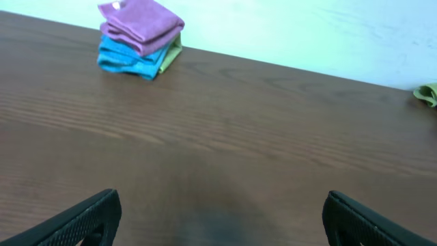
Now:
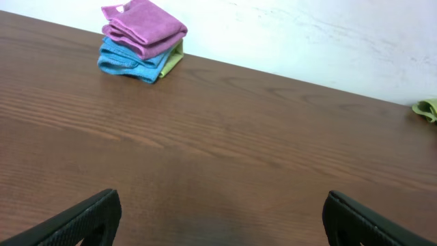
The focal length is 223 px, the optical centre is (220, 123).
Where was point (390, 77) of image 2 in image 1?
[391, 62]
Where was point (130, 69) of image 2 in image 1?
[129, 66]
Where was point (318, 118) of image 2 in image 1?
[317, 107]
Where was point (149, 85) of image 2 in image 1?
[149, 82]
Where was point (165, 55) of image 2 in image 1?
[163, 50]
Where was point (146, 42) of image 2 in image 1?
[143, 39]
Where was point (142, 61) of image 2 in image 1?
[141, 57]
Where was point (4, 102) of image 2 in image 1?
[11, 106]
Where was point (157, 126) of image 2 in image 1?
[158, 122]
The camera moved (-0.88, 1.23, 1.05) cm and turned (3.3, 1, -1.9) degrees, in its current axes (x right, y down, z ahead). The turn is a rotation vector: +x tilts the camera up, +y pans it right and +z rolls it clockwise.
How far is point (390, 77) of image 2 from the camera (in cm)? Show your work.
Same point in image 1: (391, 62)
Lens distortion: small
Corrected for the turn = (391, 62) rotated by (-3.3, -1, 1.9) degrees = (384, 82)
Parallax in x = 384 - 390 = -6 px, too small to triangulate
Estimated depth ≈ 64.0 cm
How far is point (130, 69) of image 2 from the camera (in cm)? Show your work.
Same point in image 1: (129, 66)
Lens distortion: small
Corrected for the turn = (129, 66) rotated by (-3.3, -1, 1.9) degrees = (127, 76)
Parallax in y = 76 - 69 = 7 px, too small to triangulate
Estimated depth ≈ 42.9 cm
